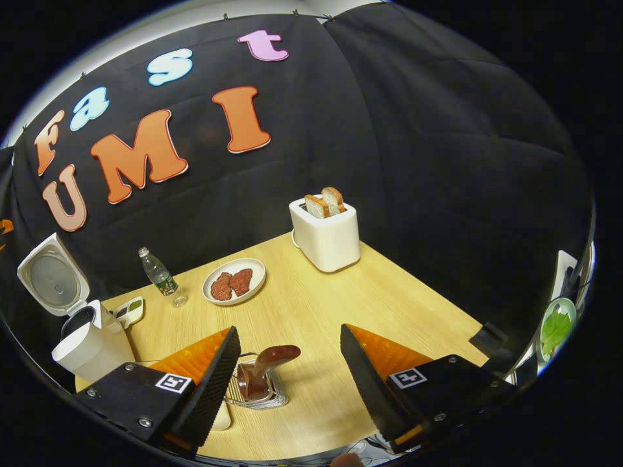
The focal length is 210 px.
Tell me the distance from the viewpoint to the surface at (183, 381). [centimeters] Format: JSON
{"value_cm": 5.5}
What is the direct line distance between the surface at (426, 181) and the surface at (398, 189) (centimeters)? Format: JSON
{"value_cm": 14.8}
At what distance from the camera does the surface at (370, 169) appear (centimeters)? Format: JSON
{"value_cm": 86.7}
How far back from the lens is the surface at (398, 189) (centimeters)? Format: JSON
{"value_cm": 80.7}
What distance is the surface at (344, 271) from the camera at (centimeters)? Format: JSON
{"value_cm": 51.2}
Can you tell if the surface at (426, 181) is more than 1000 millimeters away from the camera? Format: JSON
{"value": false}
